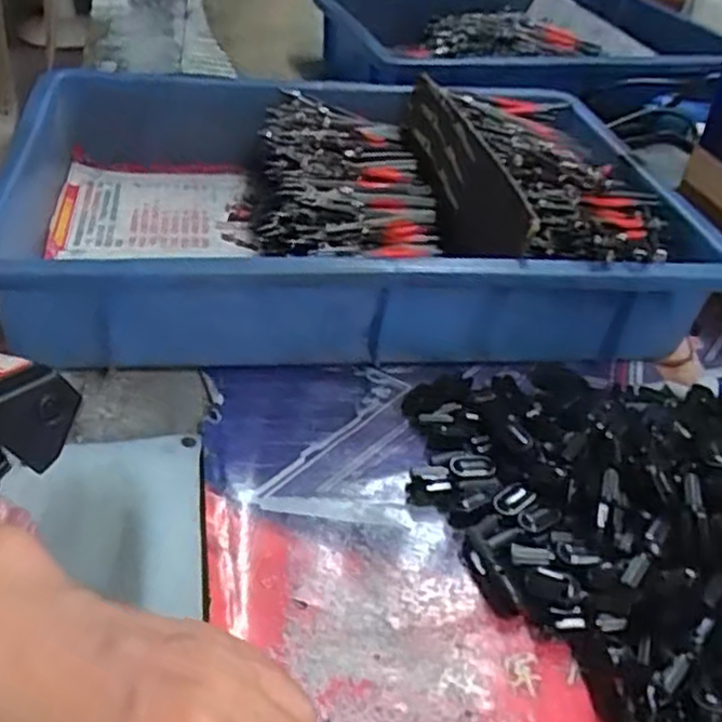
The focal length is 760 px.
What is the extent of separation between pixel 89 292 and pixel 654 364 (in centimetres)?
34.4

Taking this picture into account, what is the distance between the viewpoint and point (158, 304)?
0.390 meters

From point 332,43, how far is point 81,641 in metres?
0.811

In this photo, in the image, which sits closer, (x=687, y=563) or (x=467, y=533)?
(x=687, y=563)

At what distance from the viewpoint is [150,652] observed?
0.653ft

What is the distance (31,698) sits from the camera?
0.602ft

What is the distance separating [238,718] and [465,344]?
0.300 m

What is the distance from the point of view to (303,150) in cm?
54.7

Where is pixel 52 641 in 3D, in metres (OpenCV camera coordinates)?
(-0.080, 0.073, 0.196)

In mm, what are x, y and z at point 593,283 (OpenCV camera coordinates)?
(129, -43, 424)

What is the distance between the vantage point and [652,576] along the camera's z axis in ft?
1.059

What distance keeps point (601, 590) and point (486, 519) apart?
2.40 inches

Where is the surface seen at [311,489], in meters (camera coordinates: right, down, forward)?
(-0.025, 0.064, 0.380)

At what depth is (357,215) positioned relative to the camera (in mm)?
480

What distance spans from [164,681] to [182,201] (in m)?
0.460

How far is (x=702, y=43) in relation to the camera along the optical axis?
79.8cm

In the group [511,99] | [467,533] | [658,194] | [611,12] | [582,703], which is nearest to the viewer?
[582,703]

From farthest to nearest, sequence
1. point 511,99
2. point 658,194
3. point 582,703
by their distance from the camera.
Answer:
point 511,99 > point 658,194 > point 582,703

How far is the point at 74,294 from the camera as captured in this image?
0.371 metres

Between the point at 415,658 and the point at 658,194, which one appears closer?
the point at 415,658

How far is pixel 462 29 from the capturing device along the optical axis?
2.913ft

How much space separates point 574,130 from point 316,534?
0.425 metres
